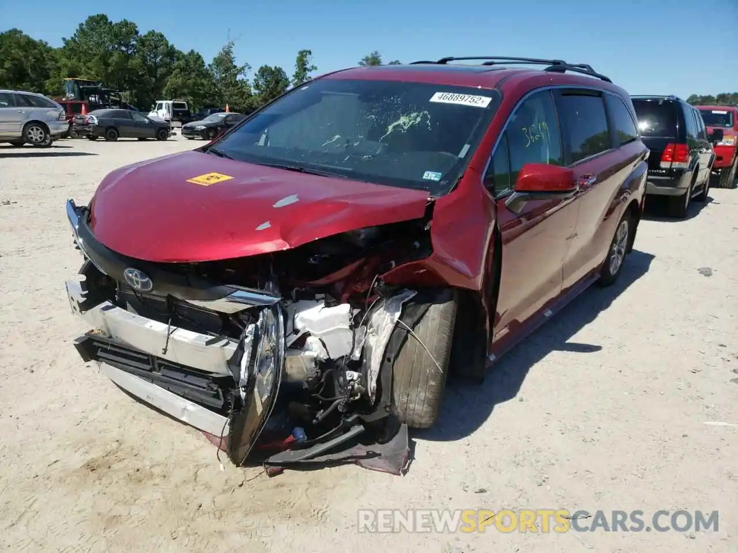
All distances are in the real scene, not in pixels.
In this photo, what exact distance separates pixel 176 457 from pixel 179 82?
59523 millimetres

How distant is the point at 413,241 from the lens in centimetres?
263

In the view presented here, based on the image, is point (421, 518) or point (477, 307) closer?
point (421, 518)

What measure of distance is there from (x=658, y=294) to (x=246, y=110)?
5349 centimetres

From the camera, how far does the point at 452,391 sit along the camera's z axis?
3494 mm

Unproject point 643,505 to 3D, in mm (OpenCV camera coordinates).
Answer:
(1264, 1055, 2641)

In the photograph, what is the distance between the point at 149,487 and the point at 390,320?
1.31m

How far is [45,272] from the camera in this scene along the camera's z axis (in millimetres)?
5137

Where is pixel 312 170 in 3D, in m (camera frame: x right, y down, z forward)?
(-0.31, -0.58, 3.12)

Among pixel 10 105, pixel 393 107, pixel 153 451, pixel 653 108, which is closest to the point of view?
pixel 153 451

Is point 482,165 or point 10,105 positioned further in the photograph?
point 10,105

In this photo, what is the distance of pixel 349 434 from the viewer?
2646 millimetres

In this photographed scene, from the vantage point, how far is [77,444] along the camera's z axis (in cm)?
282

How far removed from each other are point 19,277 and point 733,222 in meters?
10.3

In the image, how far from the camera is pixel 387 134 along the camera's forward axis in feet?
10.8

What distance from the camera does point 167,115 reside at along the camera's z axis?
1433 inches

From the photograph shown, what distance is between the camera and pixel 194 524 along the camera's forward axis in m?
2.36

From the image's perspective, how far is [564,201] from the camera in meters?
3.79

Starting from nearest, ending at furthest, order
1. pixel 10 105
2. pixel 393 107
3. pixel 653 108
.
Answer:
pixel 393 107, pixel 653 108, pixel 10 105

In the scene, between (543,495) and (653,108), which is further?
(653,108)

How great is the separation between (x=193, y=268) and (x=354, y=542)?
4.36 feet

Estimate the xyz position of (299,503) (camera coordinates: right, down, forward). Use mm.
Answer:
(-303, 992, 2502)

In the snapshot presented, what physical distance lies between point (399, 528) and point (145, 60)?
68356mm
